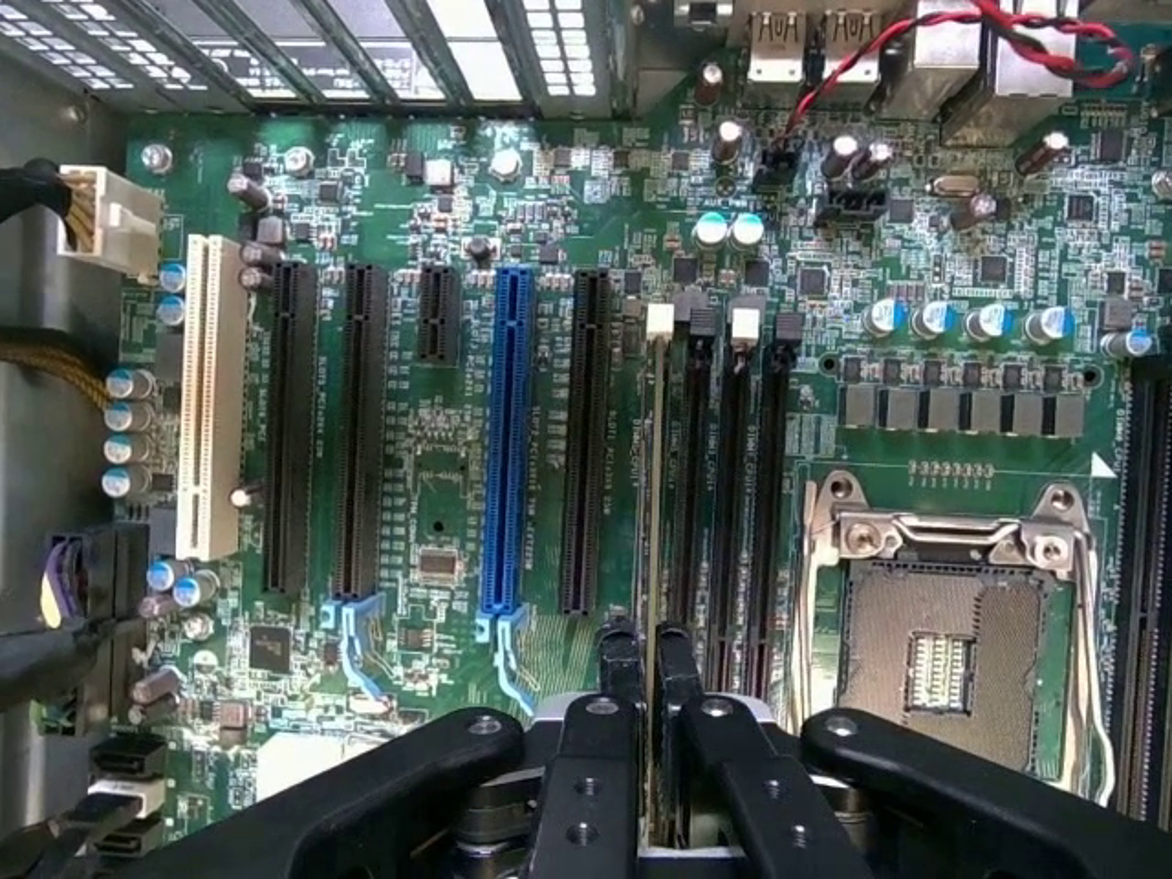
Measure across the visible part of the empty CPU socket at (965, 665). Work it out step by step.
Actual span ≈ 4.7 cm
Opposite edges: (848, 657), (1031, 670)
Apparent span = √((1031 − 848)² + (670 − 657)²) = 183 px
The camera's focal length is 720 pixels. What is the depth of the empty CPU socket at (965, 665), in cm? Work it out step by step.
Distance = focal length × actual span / apparent span = 720 × 4.7 / 183 = 18.5 cm
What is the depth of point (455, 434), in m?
0.198
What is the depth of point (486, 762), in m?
0.096
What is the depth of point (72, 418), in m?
0.194
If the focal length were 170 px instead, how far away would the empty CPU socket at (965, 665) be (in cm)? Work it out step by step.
Distance = focal length × actual span / apparent span = 170 × 4.7 / 183 = 4.4 cm
